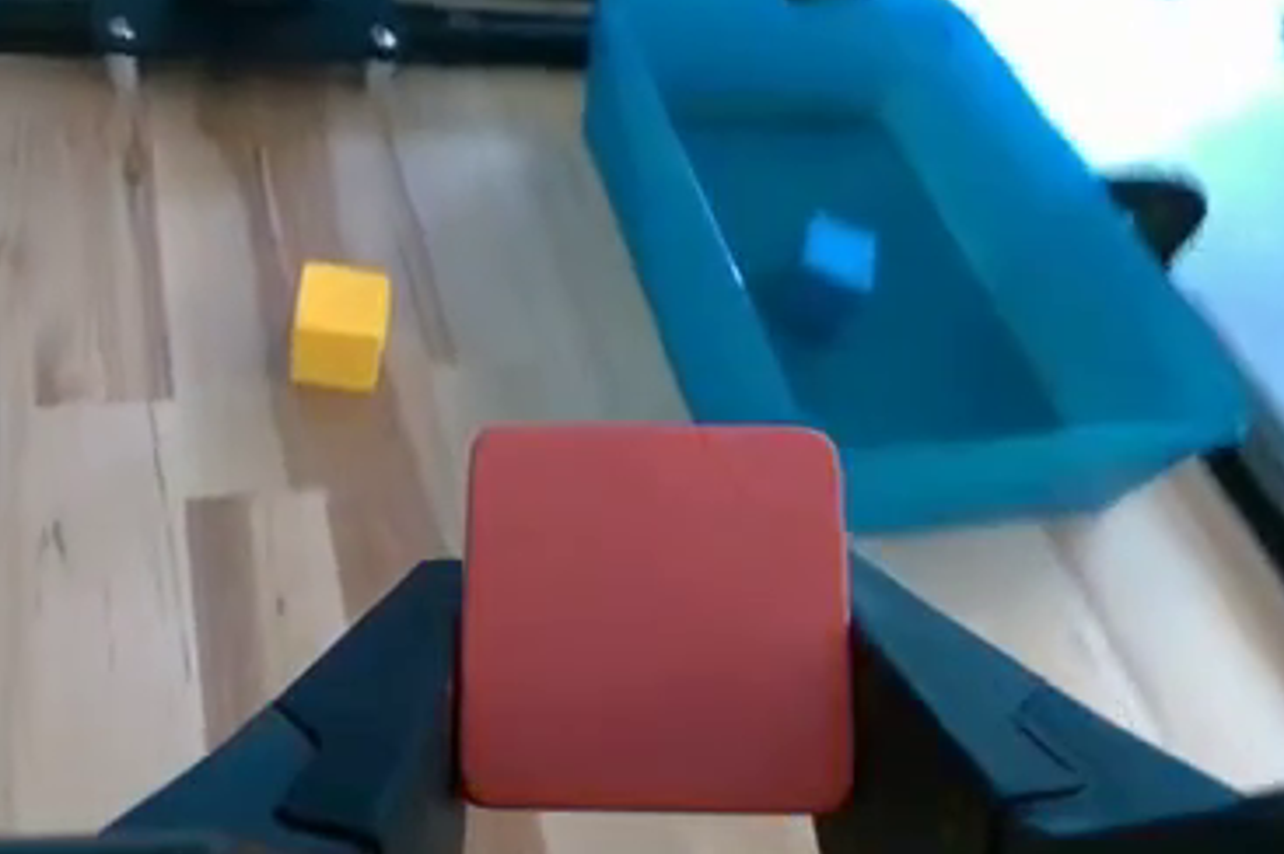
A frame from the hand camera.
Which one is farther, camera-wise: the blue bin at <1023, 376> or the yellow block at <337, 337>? the blue bin
